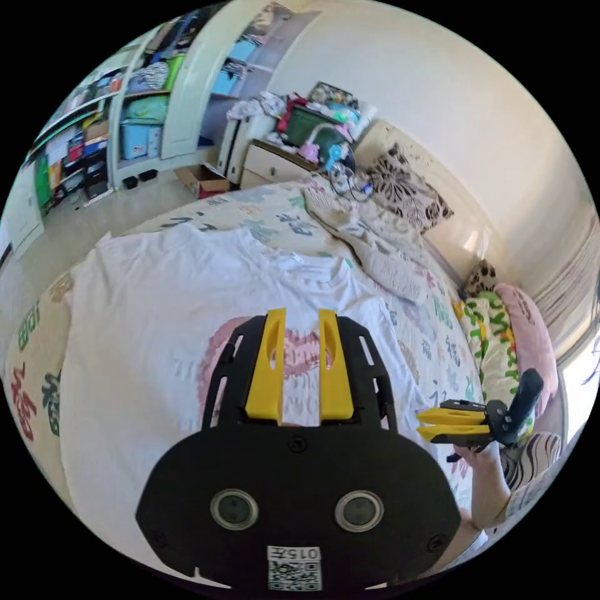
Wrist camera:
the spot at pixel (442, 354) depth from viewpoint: 44 centimetres.
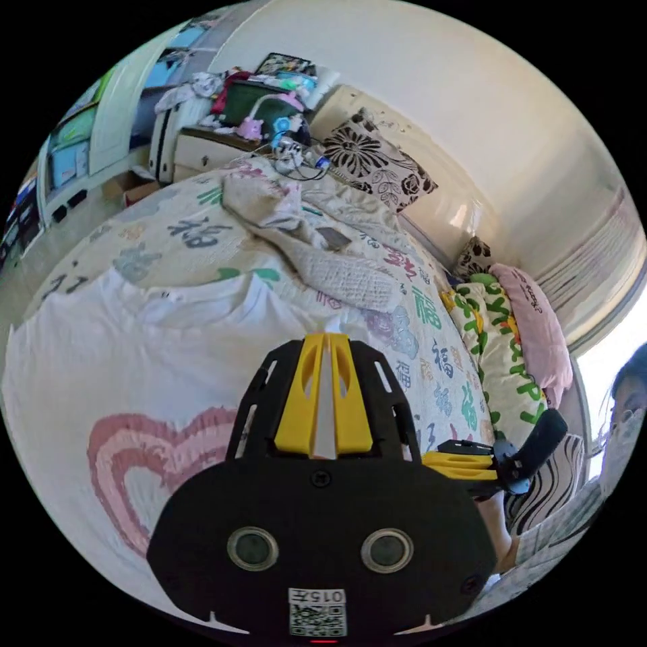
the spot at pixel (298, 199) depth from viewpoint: 44 centimetres.
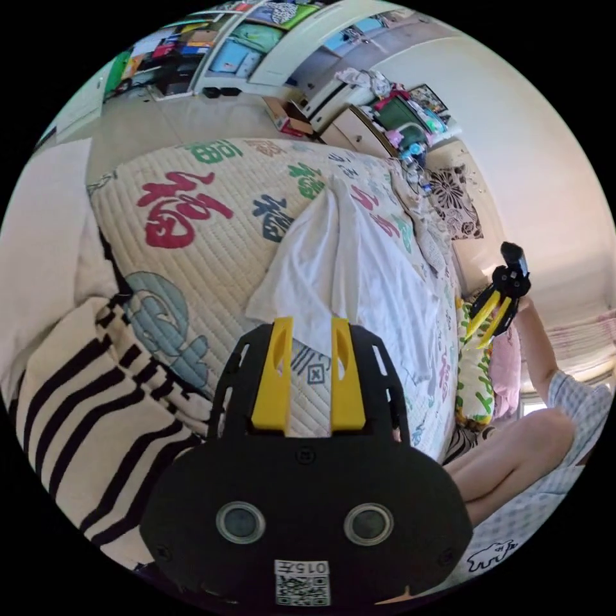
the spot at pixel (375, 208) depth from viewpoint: 48 centimetres.
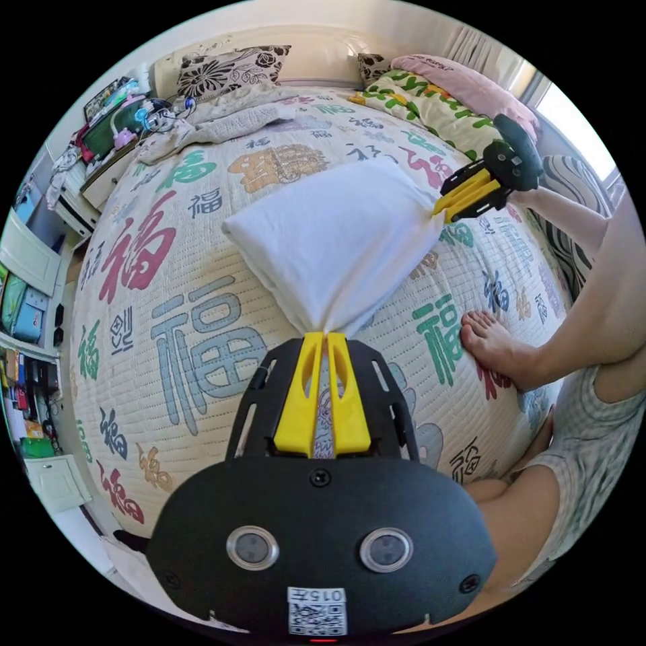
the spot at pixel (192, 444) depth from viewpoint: 16 centimetres.
